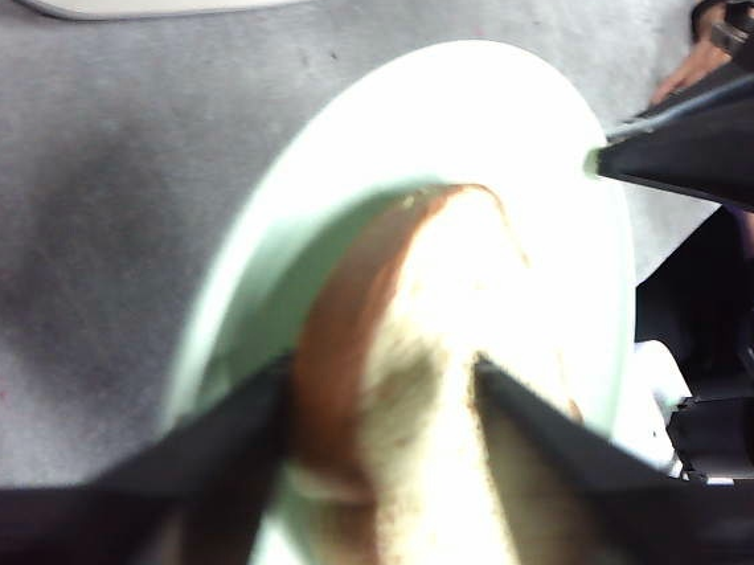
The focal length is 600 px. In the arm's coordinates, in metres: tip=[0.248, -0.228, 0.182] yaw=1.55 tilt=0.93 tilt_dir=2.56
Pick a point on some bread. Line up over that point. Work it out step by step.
Bread: pixel (439, 314)
Going straight down, the gripper lands at: (382, 369)
Offset right in the picture ≈ 0.004 m
Offset up in the picture ≈ 0.009 m
Picture right, in the arm's axes = (cos(yaw), sin(yaw)) = (cos(1.55), sin(1.55)) = (0.021, 1.000)
Picture up, in the arm's axes = (-sin(yaw), cos(yaw)) = (-1.000, 0.021)
Move = offset right · picture right + offset up · picture up = 0.004 · (0.021, 1.000) + 0.009 · (-1.000, 0.021) = (-0.009, 0.004) m
New position = tip + move = (0.248, -0.228) + (-0.009, 0.004) = (0.239, -0.224) m
Length of the move = √((-0.009)² + 0.004²) = 0.010 m
Lined up already (within 0.02 m)? 0.010 < 0.02, so yes
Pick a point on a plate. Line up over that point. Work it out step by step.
Plate: pixel (479, 115)
Going straight down, the gripper lands at: (382, 369)
Offset right in the picture ≈ 0.030 m
Offset up in the picture ≈ 0.076 m
Picture right, in the arm's axes = (cos(yaw), sin(yaw)) = (cos(1.55), sin(1.55)) = (0.021, 1.000)
Picture up, in the arm's axes = (-sin(yaw), cos(yaw)) = (-1.000, 0.021)
Move = offset right · picture right + offset up · picture up = 0.030 · (0.021, 1.000) + 0.076 · (-1.000, 0.021) = (-0.075, 0.032) m
New position = tip + move = (0.248, -0.228) + (-0.075, 0.032) = (0.173, -0.196) m
Length of the move = √((-0.075)² + 0.032²) = 0.082 m
Lined up already (within 0.02 m)? 0.082 ≥ 0.02, so no
